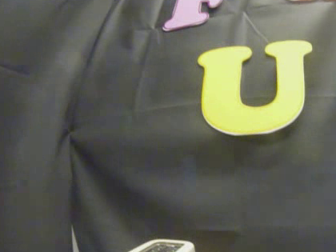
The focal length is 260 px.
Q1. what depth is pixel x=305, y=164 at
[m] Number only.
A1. 0.593

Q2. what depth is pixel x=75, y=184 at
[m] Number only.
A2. 0.889

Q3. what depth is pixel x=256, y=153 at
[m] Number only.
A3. 0.660

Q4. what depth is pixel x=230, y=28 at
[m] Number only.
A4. 0.843

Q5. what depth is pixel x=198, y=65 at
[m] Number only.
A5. 0.836

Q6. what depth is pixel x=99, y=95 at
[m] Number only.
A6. 0.997

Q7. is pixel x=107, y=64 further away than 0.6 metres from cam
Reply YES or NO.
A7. YES

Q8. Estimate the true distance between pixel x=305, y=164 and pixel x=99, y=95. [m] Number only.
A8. 0.801

